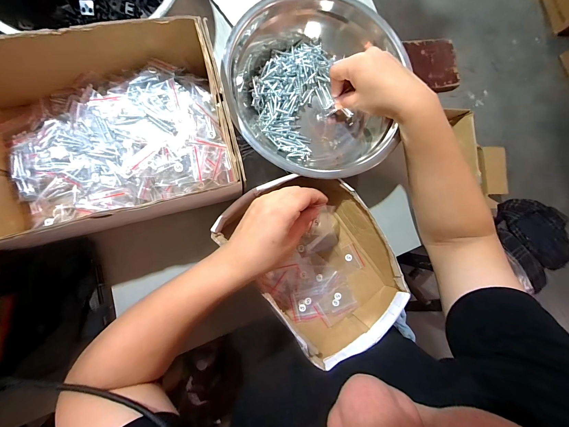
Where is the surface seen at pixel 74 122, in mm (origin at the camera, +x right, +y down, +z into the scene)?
(-262, -114, 324)

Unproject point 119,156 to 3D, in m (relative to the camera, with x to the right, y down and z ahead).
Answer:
(-0.194, -0.067, 0.306)

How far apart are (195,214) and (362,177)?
25.7 centimetres

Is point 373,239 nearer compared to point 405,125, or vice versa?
point 405,125

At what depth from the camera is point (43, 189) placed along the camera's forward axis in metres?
0.329

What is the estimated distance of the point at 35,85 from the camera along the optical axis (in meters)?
0.366

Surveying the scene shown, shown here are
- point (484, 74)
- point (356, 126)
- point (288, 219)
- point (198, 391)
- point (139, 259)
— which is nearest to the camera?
point (288, 219)

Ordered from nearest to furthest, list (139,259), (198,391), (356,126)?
(139,259) → (356,126) → (198,391)

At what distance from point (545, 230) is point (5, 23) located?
1.168m

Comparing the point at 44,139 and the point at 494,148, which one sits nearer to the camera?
the point at 44,139

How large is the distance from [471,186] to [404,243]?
13.3 centimetres

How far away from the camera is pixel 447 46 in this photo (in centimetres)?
79.2

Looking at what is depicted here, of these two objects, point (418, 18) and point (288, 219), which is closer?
point (288, 219)

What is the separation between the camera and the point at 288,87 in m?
0.384

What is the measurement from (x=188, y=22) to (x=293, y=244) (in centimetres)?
27.0

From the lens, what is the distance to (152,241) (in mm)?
354

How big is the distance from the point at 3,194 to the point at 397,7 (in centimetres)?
189.9

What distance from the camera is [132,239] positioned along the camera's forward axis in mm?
349

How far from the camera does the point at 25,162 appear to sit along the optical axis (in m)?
0.324

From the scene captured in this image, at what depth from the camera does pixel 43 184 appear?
33.0 cm

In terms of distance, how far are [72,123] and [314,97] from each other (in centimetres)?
33.3

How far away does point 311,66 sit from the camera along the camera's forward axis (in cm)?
38.1

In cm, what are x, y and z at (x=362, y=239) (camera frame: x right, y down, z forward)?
(11.4, 3.8, 37.8)
